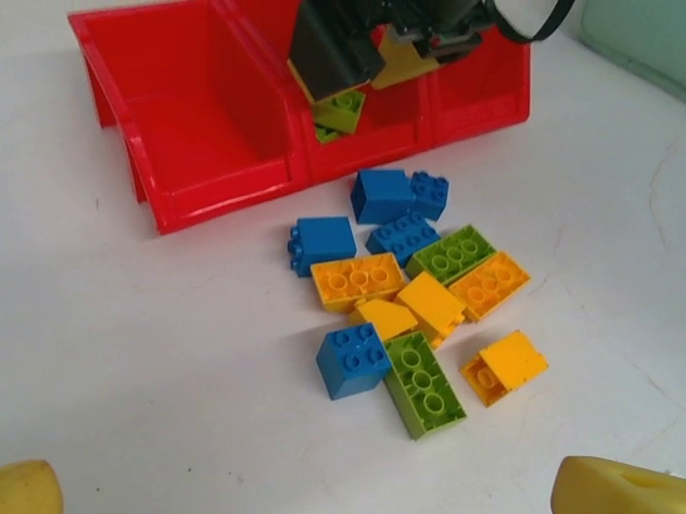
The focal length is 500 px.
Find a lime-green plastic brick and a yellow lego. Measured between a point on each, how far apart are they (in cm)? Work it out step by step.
Lime-green plastic brick: at (426, 401), depth ≈ 31.4 cm
Yellow lego: at (506, 363), depth ≈ 31.8 cm
Gap across the image ≈ 5.8 cm
Depth gap = 31.8 - 31.4 = 0.4 cm
Total distance = √(gap across the image² + depth gap²) = √(5.8² + 0.4²) = 5.8 cm
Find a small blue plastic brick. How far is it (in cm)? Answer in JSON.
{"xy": [353, 361], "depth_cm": 29.5}
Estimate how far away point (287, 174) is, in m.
0.368
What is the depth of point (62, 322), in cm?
32.2
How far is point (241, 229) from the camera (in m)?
0.381
